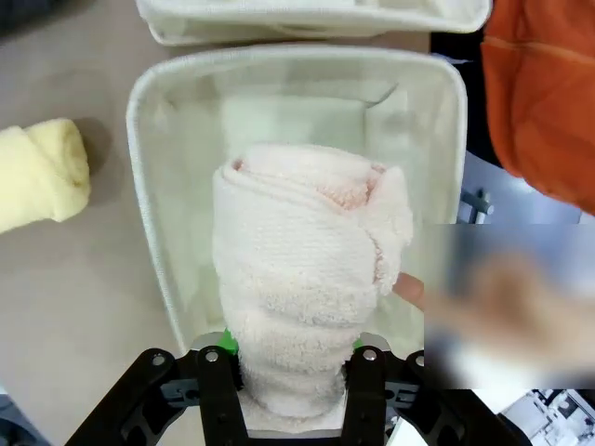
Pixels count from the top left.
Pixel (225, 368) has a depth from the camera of 9.6 centimeters.
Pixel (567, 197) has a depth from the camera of 38.5 centimeters.
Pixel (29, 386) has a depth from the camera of 31.3 centimeters.
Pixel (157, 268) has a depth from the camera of 18.5 centimeters.
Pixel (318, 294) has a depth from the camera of 9.5 centimeters.
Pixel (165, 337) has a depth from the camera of 35.0 centimeters.
